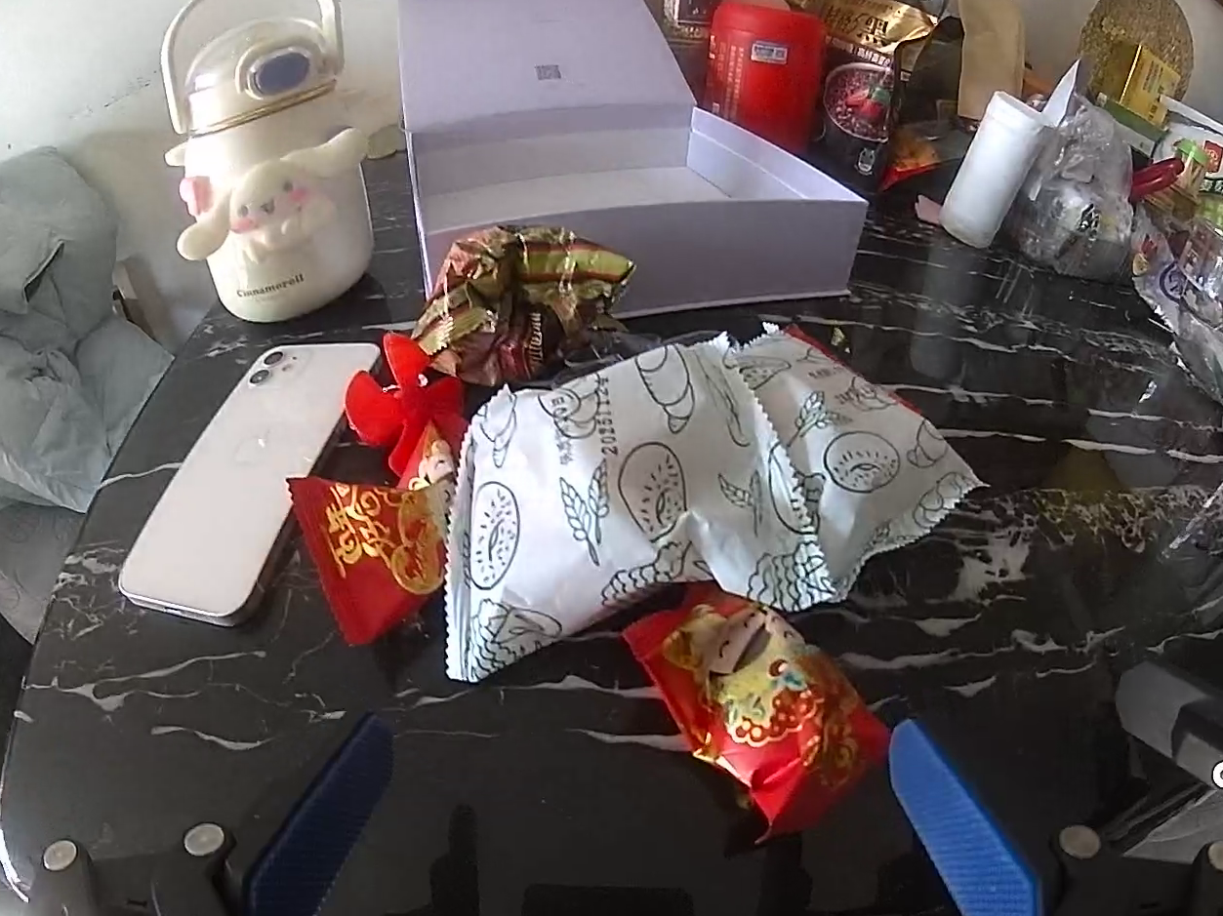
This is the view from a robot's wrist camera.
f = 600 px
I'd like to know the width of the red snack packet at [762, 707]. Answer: around 39 mm
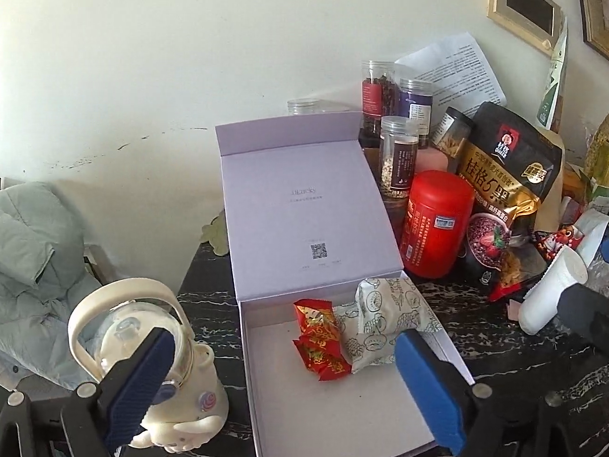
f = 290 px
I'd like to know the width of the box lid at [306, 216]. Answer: around 224 mm
